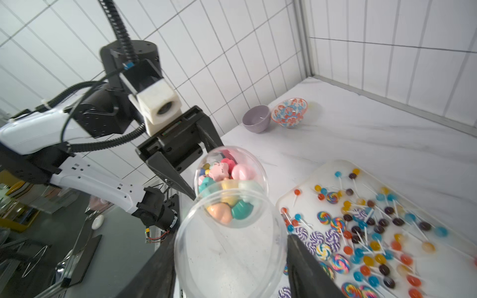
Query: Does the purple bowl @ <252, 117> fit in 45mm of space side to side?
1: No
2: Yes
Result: 1: No
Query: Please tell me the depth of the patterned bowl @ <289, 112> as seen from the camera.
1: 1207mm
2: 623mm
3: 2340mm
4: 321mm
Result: 2: 623mm
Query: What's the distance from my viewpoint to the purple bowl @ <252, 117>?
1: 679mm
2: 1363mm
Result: 1: 679mm
